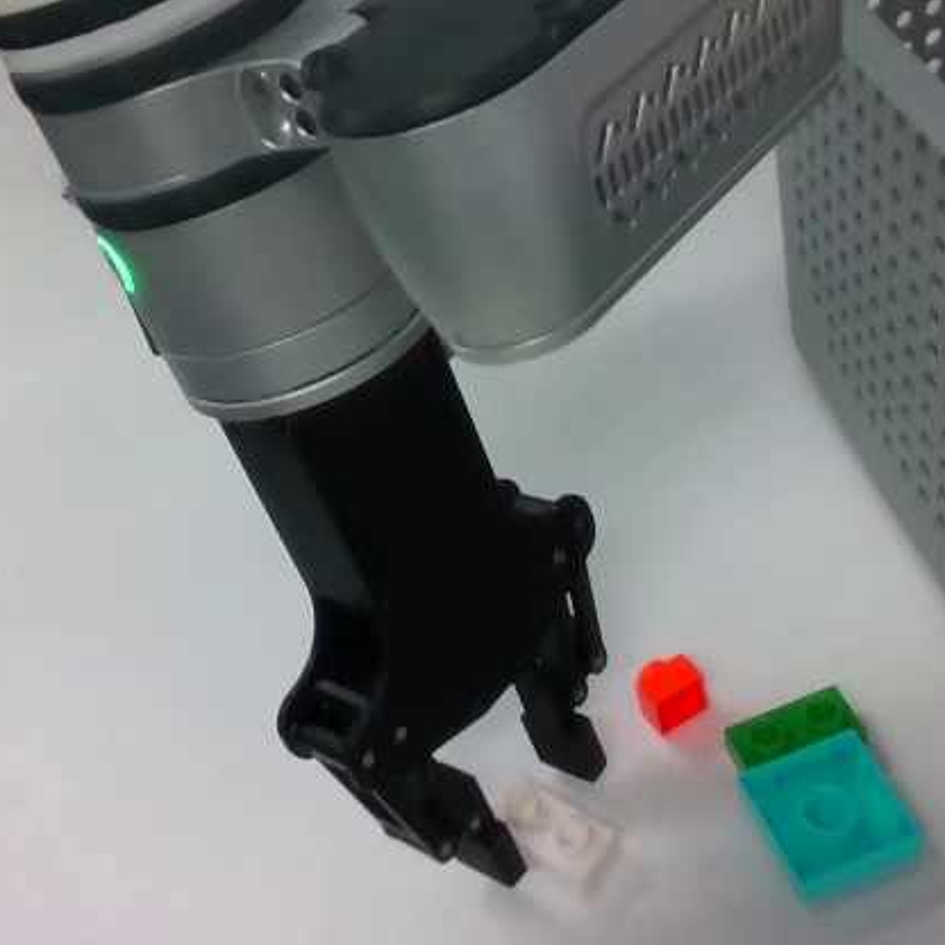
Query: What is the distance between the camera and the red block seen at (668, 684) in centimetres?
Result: about 36.4 cm
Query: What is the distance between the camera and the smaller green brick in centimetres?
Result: about 35.4 cm
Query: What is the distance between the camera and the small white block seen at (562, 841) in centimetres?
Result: about 35.7 cm
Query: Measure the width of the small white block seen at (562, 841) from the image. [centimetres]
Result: about 1.8 cm
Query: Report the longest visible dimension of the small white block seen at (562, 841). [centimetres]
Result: about 3.1 cm
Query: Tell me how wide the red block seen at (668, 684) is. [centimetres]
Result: about 1.9 cm
